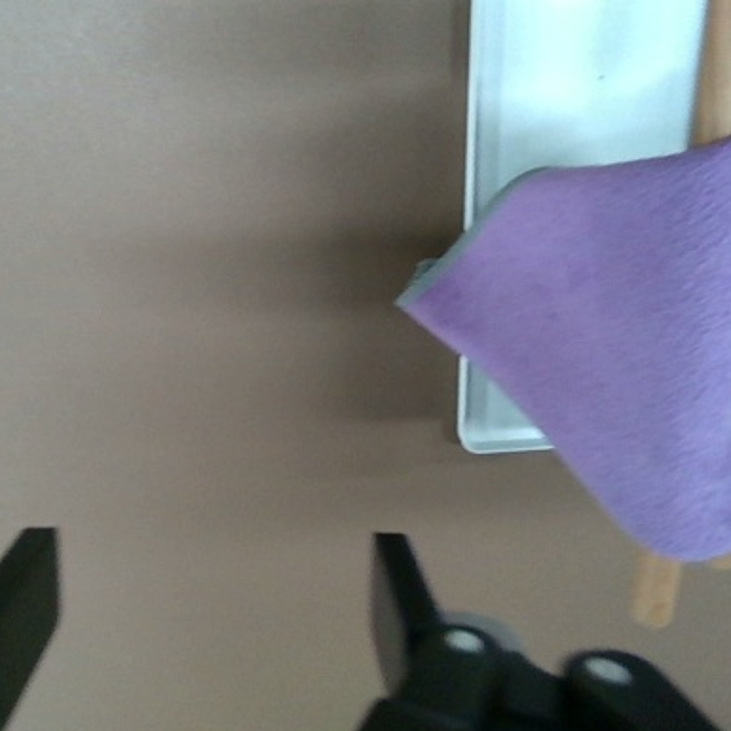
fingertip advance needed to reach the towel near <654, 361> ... 2.4 in
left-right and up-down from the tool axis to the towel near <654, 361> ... Right: 5.0 in, up: 1.7 in
